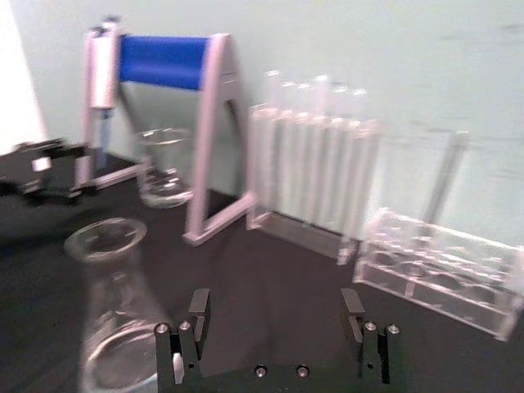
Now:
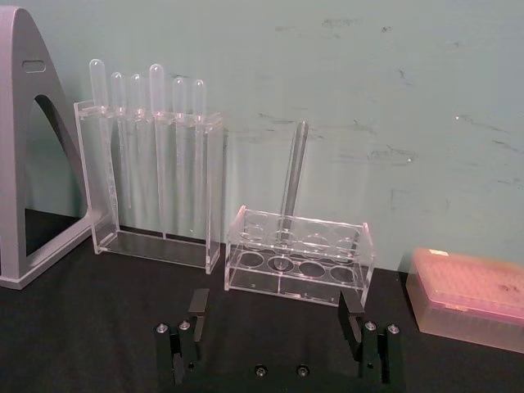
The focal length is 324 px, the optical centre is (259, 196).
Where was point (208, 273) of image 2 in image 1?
[339, 264]
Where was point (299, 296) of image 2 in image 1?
[429, 305]
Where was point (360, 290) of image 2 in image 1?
[503, 315]
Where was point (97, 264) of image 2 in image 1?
[249, 238]
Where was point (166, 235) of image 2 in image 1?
[309, 223]
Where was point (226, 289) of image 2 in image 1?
[354, 282]
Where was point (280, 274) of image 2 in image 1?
[413, 280]
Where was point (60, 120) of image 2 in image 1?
[239, 118]
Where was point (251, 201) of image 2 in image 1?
[393, 203]
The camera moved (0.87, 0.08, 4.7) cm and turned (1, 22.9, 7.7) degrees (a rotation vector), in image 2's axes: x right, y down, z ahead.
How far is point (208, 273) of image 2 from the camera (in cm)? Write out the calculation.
Match in image 1: (339, 264)
Lens distortion: small
Corrected for the turn = (339, 264) rotated by (-1, -22.9, -7.7) degrees = (217, 266)
Disparity in x = 217 - 208 = 9 px, too small to triangulate
Depth ~ 38.7 cm
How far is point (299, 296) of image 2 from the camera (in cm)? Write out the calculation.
Match in image 1: (429, 305)
Lens distortion: small
Corrected for the turn = (429, 305) rotated by (-1, -22.9, -7.7) degrees = (298, 285)
Disparity in y = 285 - 296 = -11 px
Pixels from centre = 285 - 196 = 89 px
Depth = (focal length * move down - pixels from centre * move ahead) / disparity = (324 * 0.08 - 89 * 4.7) / (-11) = (25.92 - 418.3) / (-11) = -392.38 / (-11) = 35.7 cm
